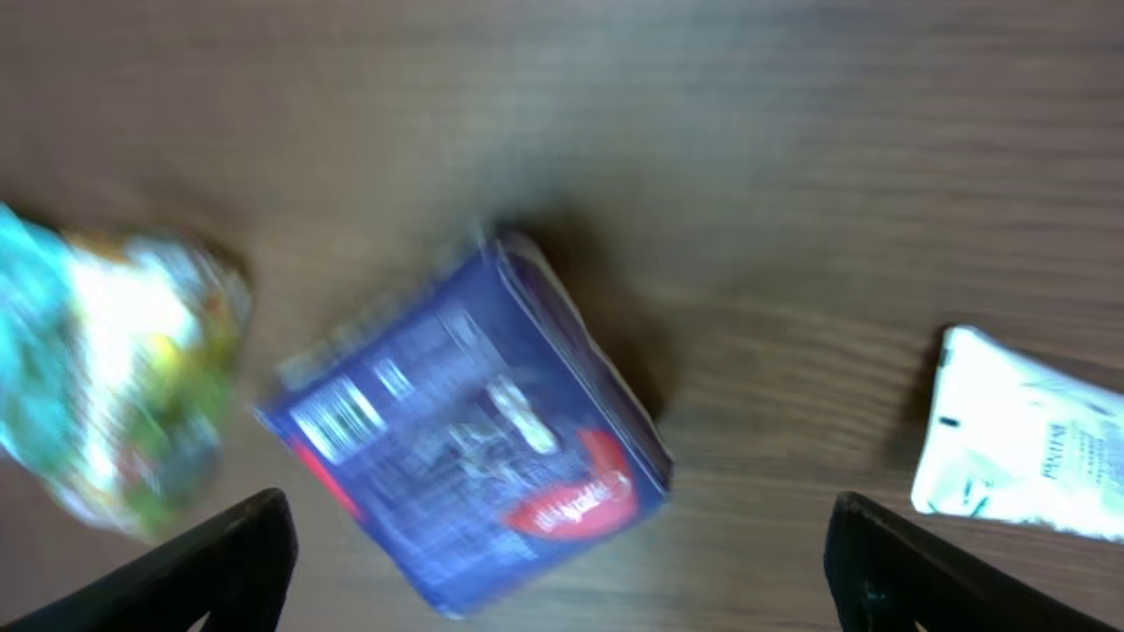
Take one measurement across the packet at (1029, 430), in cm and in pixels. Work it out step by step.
True size ≈ 7.0 cm
Endpoints: (1016, 523), (1039, 364)
Size in the image = sqrt((1039 - 1016)^2 + (523 - 364)^2) = 161 px
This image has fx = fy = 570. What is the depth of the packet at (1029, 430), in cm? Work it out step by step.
Depth = focal length * true size / size in the image = 570 * 7.0 / 161 = 24.8 cm
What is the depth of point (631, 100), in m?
0.24
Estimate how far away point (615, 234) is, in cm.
25.6
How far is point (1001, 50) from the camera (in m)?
0.23
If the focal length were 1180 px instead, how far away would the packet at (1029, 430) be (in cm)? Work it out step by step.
Depth = focal length * true size / size in the image = 1180 * 7.0 / 161 = 51.3 cm
